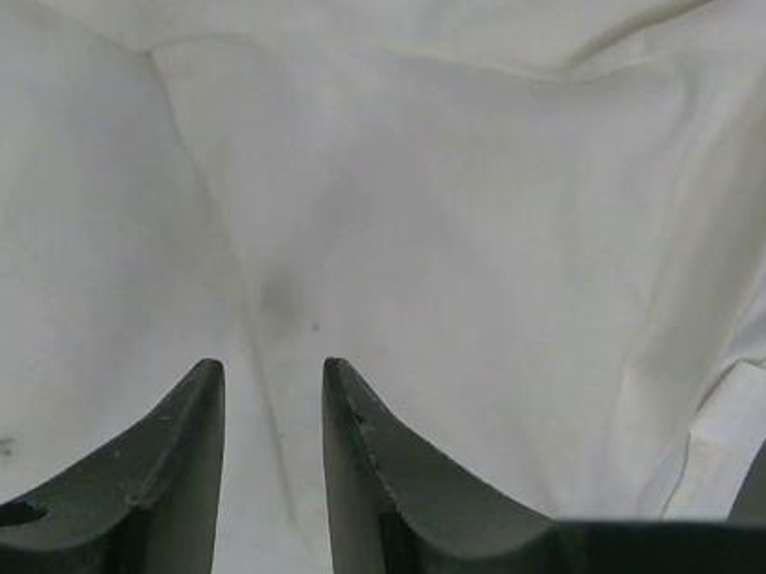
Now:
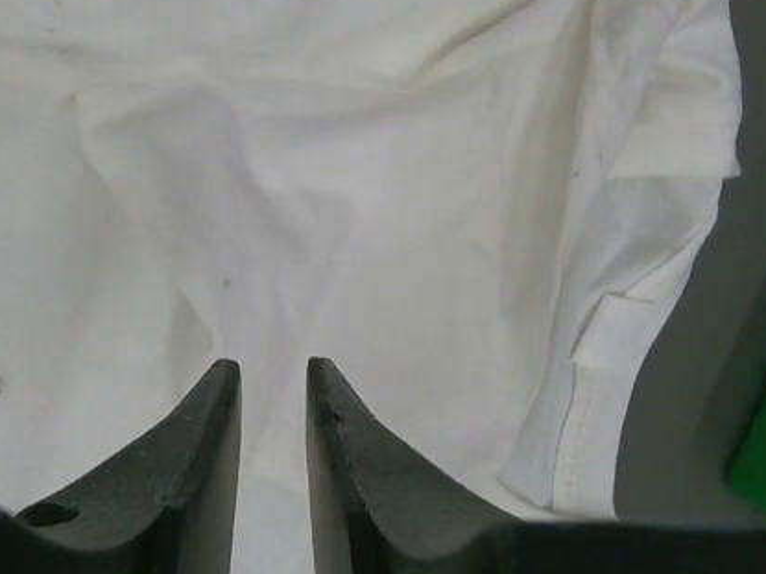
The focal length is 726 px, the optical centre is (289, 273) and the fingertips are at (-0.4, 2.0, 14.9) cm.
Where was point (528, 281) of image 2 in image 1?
[671, 339]
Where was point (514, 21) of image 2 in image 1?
[719, 8]
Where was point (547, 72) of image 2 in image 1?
[758, 82]
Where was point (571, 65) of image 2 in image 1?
out of view
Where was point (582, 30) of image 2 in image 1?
out of view
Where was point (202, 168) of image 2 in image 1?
[300, 162]
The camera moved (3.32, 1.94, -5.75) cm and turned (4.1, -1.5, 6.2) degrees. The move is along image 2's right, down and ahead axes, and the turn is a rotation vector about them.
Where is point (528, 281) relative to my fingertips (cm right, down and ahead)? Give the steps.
Same point in image 1: (671, 339)
Lens distortion: small
With the camera's turn undone = (671, 339) rotated by (-4.1, 1.5, -6.2) degrees = (706, 349)
Parallax in x = 706 - 528 = 178 px
Pixels from centre = 706 - 289 = 417 px
Depth = (focal length * move right - pixels from centre * move ahead) / parallax = (726 * 3.32 - 417 * (-5.75)) / 178 = (2410.32 - (-2397.75)) / 178 = 4808.07 / 178 = 27.0 cm
Right of the camera = (x - centre x) * depth / focal length = (528 - 289) * 27.0 / 726 = 8.9 cm
Down from the camera = (y - centre y) * depth / focal length = (281 - 273) * 27.0 / 726 = 0.3 cm
From the fingertips = (right, down, depth) - fingertips = (8.9, 0.3, 27.0) - (-0.4, 2.0, 14.9) = (9.3, -1.7, 12.1) cm
Between the fingers? no
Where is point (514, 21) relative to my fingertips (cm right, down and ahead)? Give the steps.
Same point in image 1: (719, 8)
Lens distortion: small
With the camera's turn undone = (719, 8) rotated by (-4.1, 1.5, -6.2) degrees = (705, 17)
Parallax in x = 705 - 514 = 191 px
Pixels from centre = 705 - 289 = 416 px
Depth = (focal length * move right - pixels from centre * move ahead) / parallax = (726 * 3.32 - 416 * (-5.75)) / 191 = (2410.32 - (-2392)) / 191 = 4802.32 / 191 = 25.1 cm
Right of the camera = (x - centre x) * depth / focal length = (514 - 289) * 25.1 / 726 = 7.8 cm
Down from the camera = (y - centre y) * depth / focal length = (21 - 273) * 25.1 / 726 = -8.7 cm
From the fingertips = (right, down, depth) - fingertips = (7.8, -8.7, 25.1) - (-0.4, 2.0, 14.9) = (8.2, -10.7, 10.2) cm
Between the fingers? no
